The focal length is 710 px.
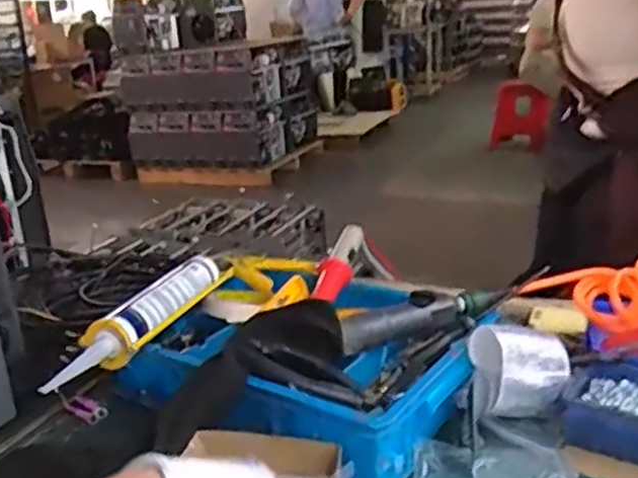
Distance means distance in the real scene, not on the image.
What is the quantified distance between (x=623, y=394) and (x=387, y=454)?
26.0cm

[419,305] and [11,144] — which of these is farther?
[11,144]

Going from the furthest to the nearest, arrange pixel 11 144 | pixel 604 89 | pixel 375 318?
pixel 11 144
pixel 604 89
pixel 375 318

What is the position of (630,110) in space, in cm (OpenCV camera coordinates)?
(44.2, -18.2, 107.5)

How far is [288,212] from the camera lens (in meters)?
2.890

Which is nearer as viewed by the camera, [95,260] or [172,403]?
[172,403]

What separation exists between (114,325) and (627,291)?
55.6 centimetres

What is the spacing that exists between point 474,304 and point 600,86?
0.472 metres

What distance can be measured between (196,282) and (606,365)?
445mm

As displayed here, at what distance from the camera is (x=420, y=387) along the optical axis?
26.17 inches

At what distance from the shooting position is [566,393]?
72.4cm

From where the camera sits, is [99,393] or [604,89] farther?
[604,89]

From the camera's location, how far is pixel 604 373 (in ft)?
2.447

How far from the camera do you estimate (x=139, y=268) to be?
119.1cm

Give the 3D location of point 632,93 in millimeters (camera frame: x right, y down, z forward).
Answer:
(441, -205, 1067)

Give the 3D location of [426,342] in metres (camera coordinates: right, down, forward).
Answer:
(0.118, 0.116, 0.803)

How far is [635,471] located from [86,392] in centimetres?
57.8

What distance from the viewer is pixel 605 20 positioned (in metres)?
1.068

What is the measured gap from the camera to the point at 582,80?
1135 mm

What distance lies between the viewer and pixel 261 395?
2.196ft

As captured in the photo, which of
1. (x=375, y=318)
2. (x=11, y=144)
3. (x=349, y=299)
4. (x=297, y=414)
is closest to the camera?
(x=297, y=414)

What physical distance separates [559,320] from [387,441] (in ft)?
1.387

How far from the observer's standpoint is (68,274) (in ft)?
3.833
